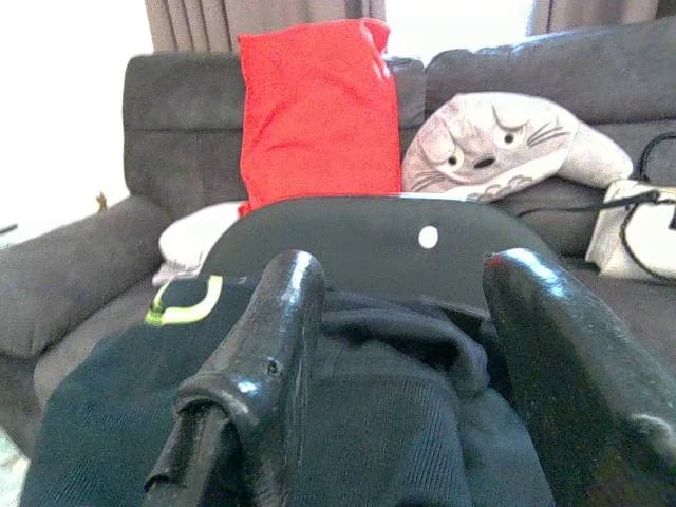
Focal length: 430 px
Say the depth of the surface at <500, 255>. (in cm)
About 10 cm from the camera.

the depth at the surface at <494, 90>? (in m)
The surface at <494, 90> sits about 1.02 m away.

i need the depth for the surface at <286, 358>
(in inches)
Estimated at 3 in.

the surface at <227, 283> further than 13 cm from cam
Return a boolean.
True

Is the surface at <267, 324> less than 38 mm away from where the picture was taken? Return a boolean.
False

